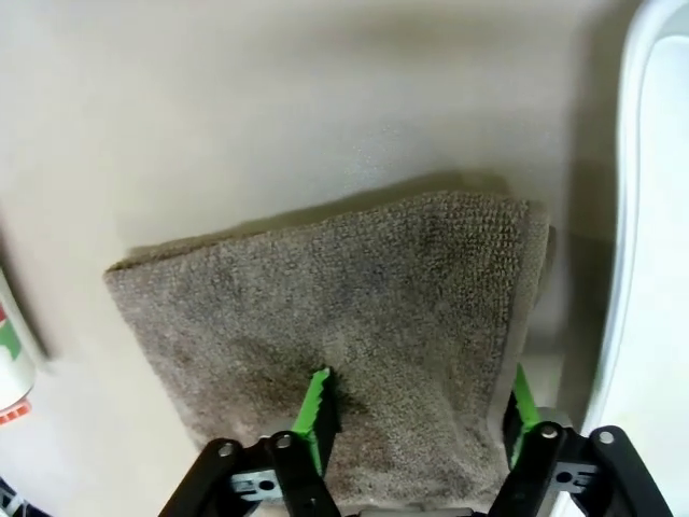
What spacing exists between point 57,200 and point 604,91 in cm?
21.8

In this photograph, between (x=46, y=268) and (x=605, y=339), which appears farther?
(x=46, y=268)

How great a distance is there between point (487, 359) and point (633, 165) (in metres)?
0.077

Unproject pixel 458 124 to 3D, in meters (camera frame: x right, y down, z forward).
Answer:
(0.035, -0.043, 0.107)

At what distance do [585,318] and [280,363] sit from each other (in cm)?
11.5

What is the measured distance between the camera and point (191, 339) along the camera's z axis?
145mm

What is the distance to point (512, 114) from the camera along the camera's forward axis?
103 mm

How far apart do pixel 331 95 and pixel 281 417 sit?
0.124 m

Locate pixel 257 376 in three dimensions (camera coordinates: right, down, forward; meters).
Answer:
(-0.031, 0.041, 0.147)

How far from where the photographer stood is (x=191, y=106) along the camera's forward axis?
0.388 feet

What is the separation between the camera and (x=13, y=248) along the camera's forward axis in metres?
0.164

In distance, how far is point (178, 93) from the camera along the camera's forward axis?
0.117 meters

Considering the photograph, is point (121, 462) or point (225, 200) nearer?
point (225, 200)

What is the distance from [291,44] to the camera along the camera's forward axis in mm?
106

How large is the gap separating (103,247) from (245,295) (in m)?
0.076

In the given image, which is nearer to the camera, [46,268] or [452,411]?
[452,411]

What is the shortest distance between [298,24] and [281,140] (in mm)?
38

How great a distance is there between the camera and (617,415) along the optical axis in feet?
0.456

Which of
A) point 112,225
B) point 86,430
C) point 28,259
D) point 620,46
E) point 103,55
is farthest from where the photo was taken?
point 86,430

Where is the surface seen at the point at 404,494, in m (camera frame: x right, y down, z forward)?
(0.030, 0.101, 0.156)

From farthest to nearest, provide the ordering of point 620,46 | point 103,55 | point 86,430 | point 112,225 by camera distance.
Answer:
point 86,430, point 112,225, point 103,55, point 620,46

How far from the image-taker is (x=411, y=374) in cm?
12.8

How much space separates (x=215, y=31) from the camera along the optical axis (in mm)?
106
